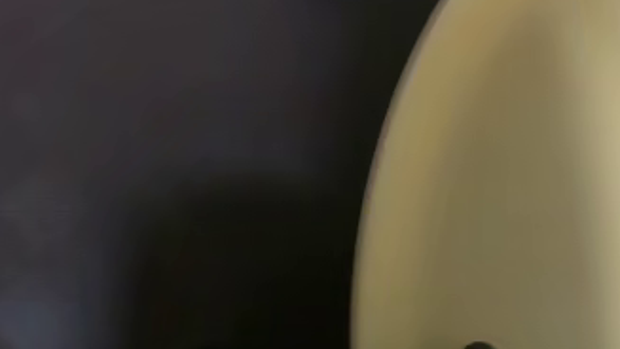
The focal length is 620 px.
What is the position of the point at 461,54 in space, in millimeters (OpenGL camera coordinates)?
(24, 19, -98)

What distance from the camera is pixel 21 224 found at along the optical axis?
0.346 ft

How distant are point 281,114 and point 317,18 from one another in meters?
0.019

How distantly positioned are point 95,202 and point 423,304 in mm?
57

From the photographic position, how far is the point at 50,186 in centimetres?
10.7

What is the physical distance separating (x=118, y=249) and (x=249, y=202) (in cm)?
2.3

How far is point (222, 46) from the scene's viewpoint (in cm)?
11.2

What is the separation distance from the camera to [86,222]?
0.106 meters

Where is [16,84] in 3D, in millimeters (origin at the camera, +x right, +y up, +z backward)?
(-52, 16, -110)

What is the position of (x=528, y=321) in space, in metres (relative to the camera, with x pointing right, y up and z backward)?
(0.035, -0.024, -0.099)

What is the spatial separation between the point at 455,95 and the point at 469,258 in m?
0.027

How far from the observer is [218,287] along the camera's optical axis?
0.342 ft

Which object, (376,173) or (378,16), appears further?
(378,16)

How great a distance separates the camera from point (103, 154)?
4.25 inches

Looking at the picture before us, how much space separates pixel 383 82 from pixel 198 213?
4.0 centimetres

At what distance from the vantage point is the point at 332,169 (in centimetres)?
10.8

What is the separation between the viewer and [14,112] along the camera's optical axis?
109 millimetres

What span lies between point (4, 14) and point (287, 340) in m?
0.077

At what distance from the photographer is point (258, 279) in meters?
0.105
